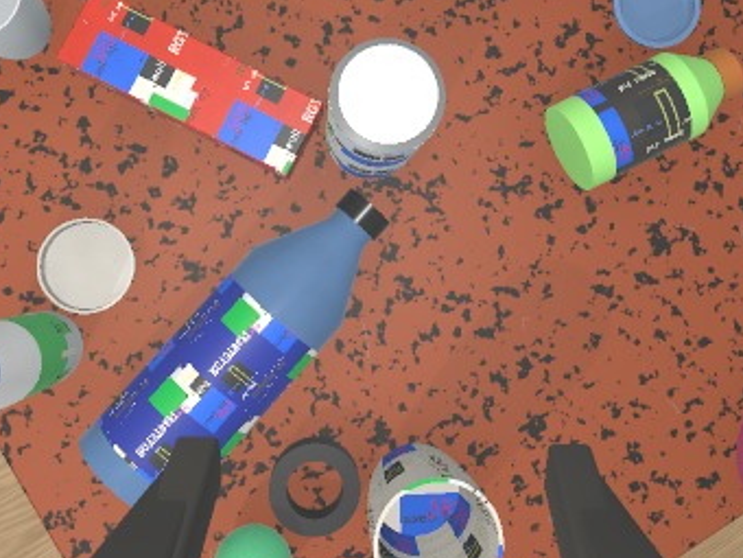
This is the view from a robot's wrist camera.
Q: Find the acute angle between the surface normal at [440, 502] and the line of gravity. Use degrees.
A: 1
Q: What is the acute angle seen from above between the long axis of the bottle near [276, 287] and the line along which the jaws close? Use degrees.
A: 49
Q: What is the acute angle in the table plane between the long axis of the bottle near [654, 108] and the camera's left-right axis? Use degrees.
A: 26
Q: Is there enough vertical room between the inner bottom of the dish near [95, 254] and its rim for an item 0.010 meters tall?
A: no
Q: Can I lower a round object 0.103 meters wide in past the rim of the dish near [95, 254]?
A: no
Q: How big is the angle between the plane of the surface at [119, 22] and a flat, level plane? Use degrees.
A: 0
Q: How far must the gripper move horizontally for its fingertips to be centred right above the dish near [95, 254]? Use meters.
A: 0.146
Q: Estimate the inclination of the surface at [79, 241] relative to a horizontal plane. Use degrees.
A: 0
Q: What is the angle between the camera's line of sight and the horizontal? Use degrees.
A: 86
